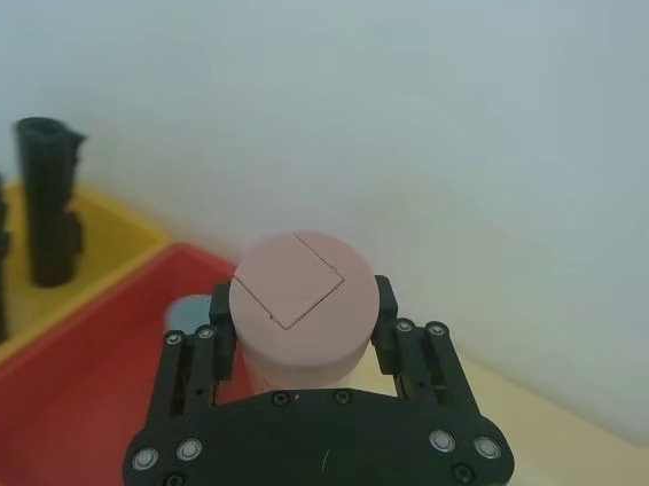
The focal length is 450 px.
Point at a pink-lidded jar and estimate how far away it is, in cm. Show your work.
Position in the image: (303, 296)
Opposite edges: (232, 315), (379, 304)
Size in pixels = √((379 - 232)² + (315 - 304)²) = 147 px
Real size ≈ 5.0 cm
Depth = focal length × real size / size in pixels = 450 × 5.0 / 147 = 15.3 cm
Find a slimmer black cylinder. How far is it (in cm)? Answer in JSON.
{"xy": [48, 144], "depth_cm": 35.8}
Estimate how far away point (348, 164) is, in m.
0.356
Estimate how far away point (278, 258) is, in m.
0.161
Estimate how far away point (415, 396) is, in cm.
12.8
